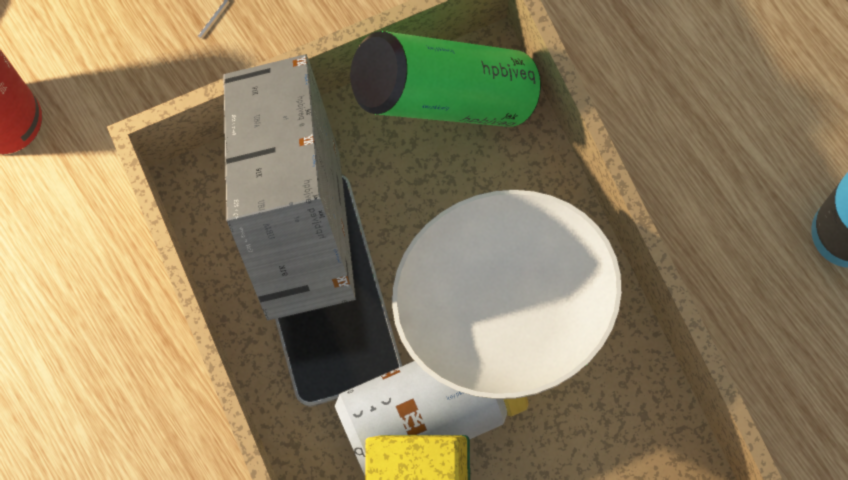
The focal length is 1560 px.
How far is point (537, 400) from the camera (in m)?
1.054
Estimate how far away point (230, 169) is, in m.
0.965
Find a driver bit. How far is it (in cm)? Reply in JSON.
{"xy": [213, 19], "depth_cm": 113.2}
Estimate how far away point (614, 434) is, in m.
1.046
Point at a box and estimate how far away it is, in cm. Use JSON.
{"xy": [285, 188], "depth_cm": 93.9}
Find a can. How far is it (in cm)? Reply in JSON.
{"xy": [444, 80], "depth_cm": 100.3}
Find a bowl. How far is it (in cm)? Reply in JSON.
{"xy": [506, 294], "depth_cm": 101.7}
